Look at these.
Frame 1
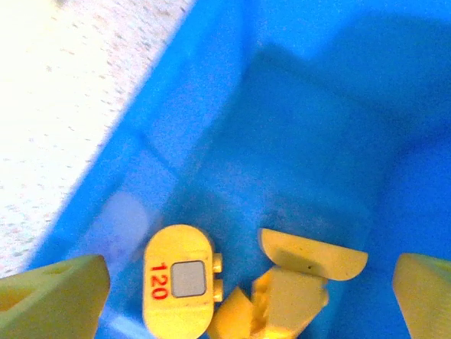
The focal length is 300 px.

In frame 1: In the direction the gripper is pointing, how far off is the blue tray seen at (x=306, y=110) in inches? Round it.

6 inches

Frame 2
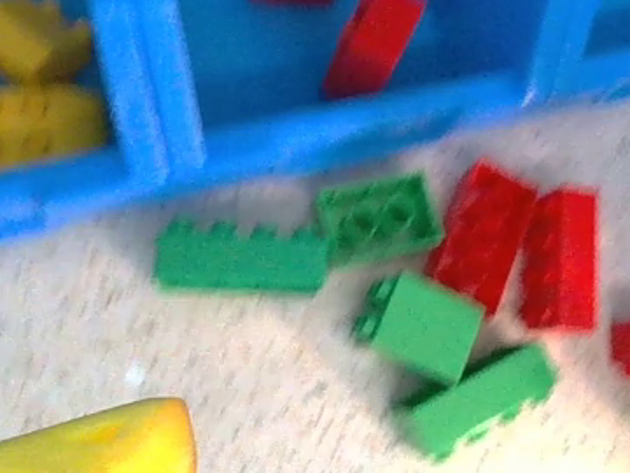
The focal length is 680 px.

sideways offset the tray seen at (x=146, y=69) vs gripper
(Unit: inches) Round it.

left by 3 inches

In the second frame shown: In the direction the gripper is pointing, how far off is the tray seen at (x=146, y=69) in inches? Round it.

5 inches

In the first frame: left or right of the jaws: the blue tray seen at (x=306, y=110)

right

